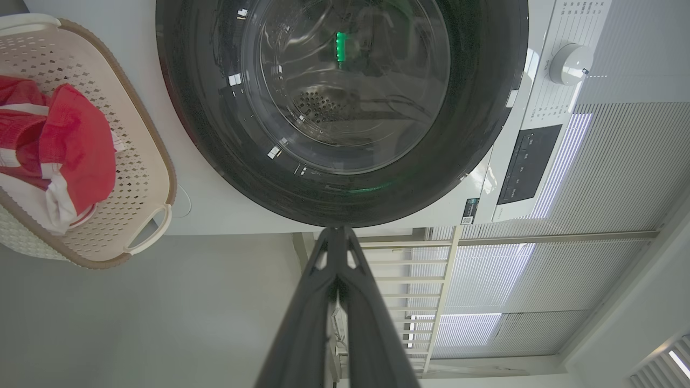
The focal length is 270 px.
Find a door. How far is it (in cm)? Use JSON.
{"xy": [475, 134], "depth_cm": 37.9}
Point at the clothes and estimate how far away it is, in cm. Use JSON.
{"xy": [80, 145], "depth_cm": 30.9}
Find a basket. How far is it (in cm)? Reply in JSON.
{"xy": [157, 157], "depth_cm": 44.5}
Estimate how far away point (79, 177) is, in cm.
31.6
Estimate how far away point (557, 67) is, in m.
0.361
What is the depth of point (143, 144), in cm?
43.0
